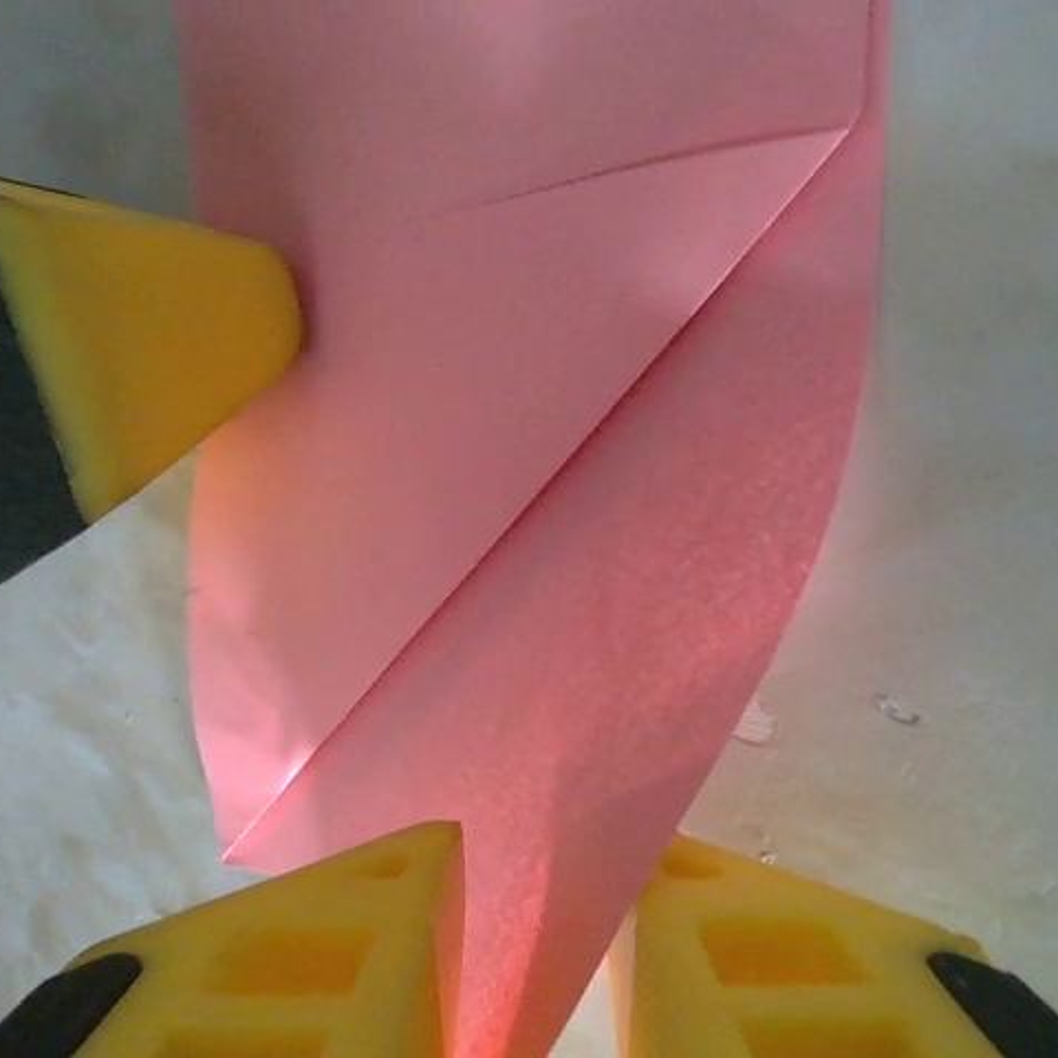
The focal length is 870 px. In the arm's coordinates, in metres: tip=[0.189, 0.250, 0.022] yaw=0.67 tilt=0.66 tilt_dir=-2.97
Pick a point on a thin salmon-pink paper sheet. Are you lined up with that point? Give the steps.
Thin salmon-pink paper sheet: at (510, 538)
Spot straight below the gripper: (587, 826)
Gap right in the picture ≈ -0.014 m
Gap up in the picture ≈ 0.033 m
Picture right, in the arm's axes = (cos(yaw), sin(yaw)) = (cos(0.67), sin(0.67)) = (0.784, 0.621)
Picture up, in the arm's axes = (-sin(yaw), cos(yaw)) = (-0.621, 0.784)
Move = gap right × picture right + gap up × picture up = -0.014 × (0.784, 0.621) + 0.033 × (-0.621, 0.784) = (-0.031, 0.017) m
Target = tip + move = (0.189, 0.250) + (-0.031, 0.017) = (0.158, 0.267) m
Distance to move = √((-0.031)² + 0.017²) = 0.035 m
Lined up (within 0.02 m)? 0.035 ≥ 0.02, so no
